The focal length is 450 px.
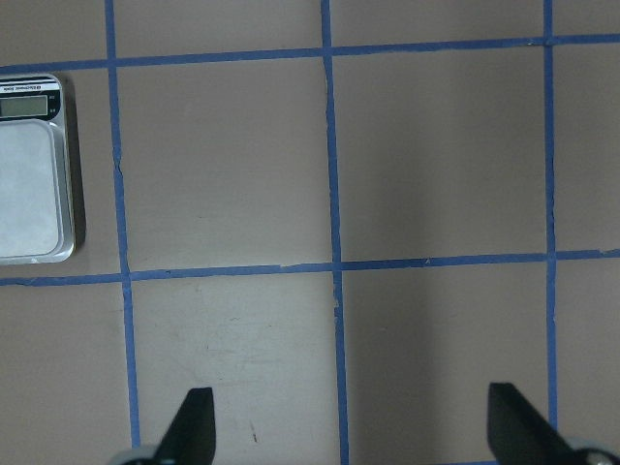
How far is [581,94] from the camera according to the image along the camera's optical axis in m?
0.496

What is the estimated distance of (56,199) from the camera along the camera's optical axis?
473mm

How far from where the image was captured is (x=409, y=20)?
0.495 metres

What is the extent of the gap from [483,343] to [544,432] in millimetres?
424

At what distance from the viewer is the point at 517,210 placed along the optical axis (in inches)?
19.76

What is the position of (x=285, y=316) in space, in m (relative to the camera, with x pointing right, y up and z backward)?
(-0.031, -0.093, -0.510)

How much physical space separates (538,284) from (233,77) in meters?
0.412

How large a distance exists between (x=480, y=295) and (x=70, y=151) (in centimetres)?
48.9

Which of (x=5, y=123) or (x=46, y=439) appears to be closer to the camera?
(x=5, y=123)

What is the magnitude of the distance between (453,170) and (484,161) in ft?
0.118

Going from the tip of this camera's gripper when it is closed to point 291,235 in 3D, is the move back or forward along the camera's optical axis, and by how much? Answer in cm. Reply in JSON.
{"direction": "forward", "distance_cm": 34.6}

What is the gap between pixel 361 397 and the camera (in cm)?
51.3

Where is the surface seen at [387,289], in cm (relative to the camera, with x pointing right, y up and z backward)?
(8.4, -6.2, -50.8)

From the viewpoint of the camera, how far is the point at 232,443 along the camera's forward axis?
517mm

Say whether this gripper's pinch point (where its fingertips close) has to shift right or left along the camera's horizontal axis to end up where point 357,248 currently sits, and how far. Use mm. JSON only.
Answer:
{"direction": "right", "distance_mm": 39}

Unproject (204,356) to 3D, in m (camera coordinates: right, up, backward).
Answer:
(-0.123, -0.139, -0.513)

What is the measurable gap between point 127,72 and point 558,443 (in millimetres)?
527

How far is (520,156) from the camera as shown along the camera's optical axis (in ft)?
1.639

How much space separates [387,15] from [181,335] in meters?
0.426

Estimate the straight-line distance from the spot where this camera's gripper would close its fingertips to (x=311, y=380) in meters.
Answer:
0.370

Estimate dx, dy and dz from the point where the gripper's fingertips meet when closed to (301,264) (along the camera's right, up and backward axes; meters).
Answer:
(-0.025, 0.023, -0.347)

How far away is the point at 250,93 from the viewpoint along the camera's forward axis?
0.500 meters

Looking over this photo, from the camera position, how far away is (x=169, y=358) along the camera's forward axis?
0.514m
